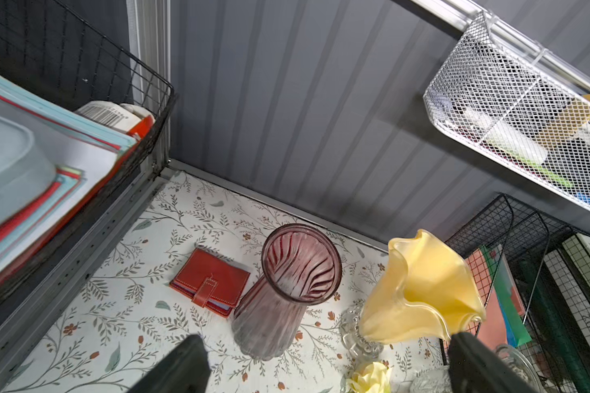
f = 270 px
Q1. If the red wallet and the cream-yellow wavy-rimmed vase swapped places, on which side of the cream-yellow wavy-rimmed vase would the red wallet then be in the image, left or right?
A) left B) right
A1. B)

Q2. Turn this photo 90° to the right: does the red wallet end up above or below the cream-yellow wavy-rimmed vase?
A) below B) above
A2. B)

